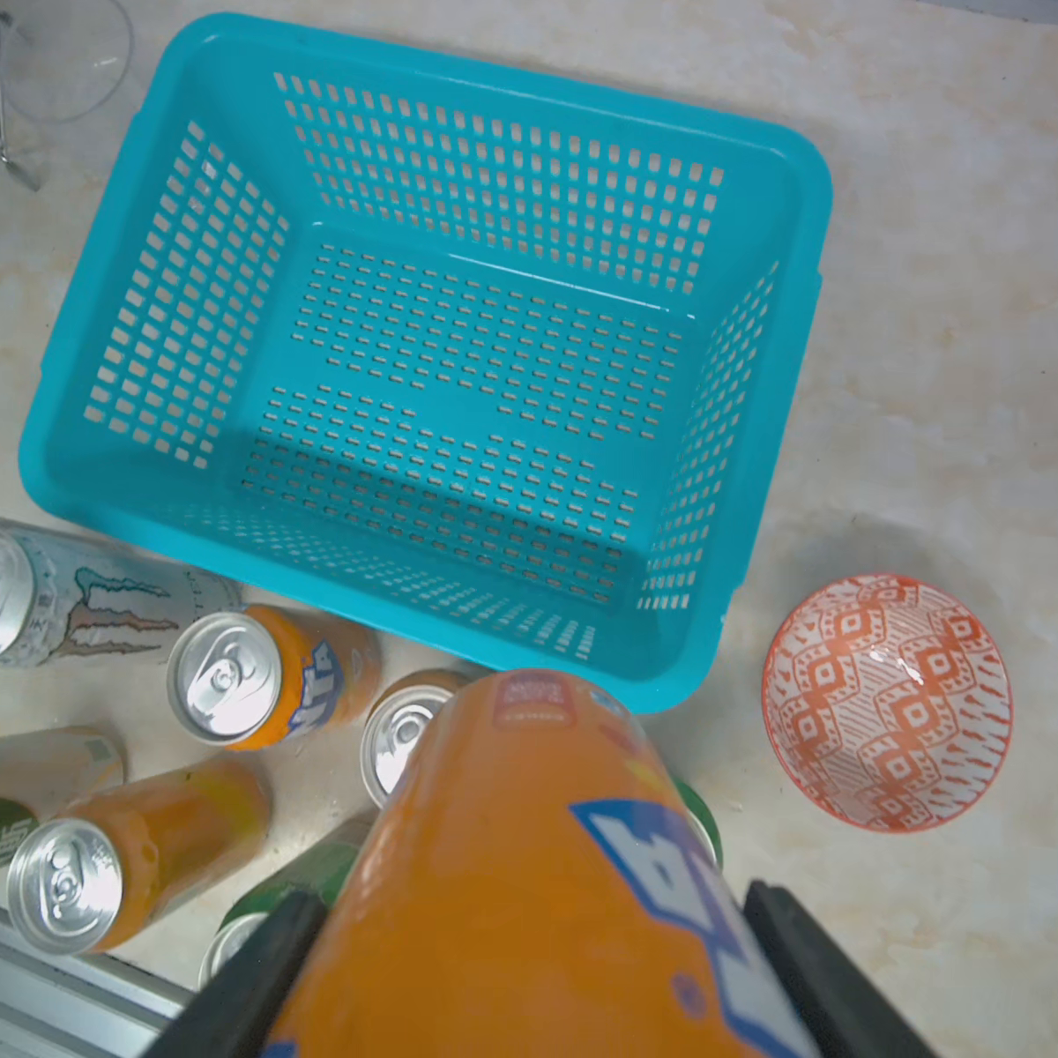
How much distance separates the camera from the patterned bowl near (887,699)? Reply in plain English. I'd say 328 mm.
What does the turquoise basket near (422,361) measure across? Reply in plain English. Somewhere near 352 mm.
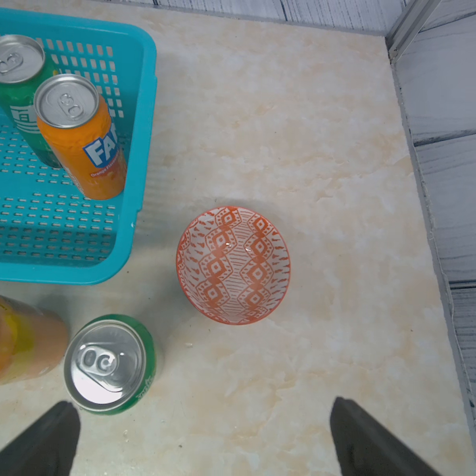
How much distance separates the camera from the green can near (112,356)? Reply in plain English. I'd say 181 mm.
